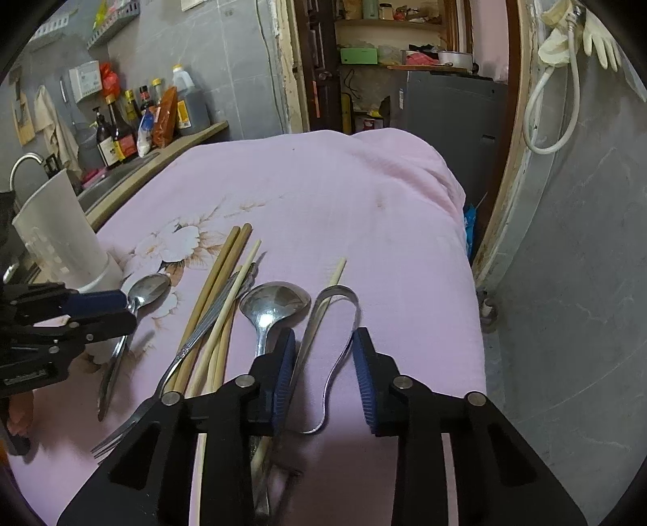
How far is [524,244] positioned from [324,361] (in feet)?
3.12

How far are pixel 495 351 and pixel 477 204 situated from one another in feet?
2.30

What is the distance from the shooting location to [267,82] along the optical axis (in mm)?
560

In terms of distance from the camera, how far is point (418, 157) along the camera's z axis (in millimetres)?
260

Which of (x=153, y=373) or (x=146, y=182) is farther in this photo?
(x=146, y=182)

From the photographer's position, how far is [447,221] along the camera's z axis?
193 mm

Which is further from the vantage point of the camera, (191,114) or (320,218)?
(191,114)

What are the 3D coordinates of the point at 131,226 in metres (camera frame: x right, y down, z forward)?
(-0.257, -0.059, 0.262)

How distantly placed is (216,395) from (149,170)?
0.57 metres

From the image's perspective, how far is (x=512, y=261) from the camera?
77.6 centimetres

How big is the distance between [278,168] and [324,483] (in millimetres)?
314

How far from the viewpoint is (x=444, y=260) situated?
16.3 cm

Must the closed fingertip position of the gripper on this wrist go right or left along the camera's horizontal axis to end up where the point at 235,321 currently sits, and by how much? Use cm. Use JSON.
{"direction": "left", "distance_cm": 5.5}

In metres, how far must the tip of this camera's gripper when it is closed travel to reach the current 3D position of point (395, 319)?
0.04

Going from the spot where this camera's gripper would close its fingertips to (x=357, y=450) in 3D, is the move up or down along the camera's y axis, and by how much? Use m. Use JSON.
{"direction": "down", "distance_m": 0.046}

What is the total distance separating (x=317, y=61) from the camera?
1.00 meters

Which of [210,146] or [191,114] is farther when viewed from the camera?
[191,114]

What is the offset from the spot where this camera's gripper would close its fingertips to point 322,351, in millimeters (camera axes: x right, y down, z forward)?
(0, 8, 1)

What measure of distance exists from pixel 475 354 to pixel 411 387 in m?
0.07

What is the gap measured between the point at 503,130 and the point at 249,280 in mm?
912

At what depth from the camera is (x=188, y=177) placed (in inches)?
12.84

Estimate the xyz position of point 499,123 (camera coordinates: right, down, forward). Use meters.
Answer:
(0.782, -0.645, 0.735)

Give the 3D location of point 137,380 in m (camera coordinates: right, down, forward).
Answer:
(-0.126, 0.076, 0.123)

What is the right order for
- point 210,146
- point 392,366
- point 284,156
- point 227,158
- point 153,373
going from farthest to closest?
1. point 210,146
2. point 227,158
3. point 284,156
4. point 153,373
5. point 392,366

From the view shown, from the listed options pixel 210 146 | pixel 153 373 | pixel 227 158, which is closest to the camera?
pixel 153 373

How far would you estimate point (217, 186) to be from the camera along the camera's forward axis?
0.28 metres

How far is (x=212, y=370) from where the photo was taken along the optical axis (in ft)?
0.41
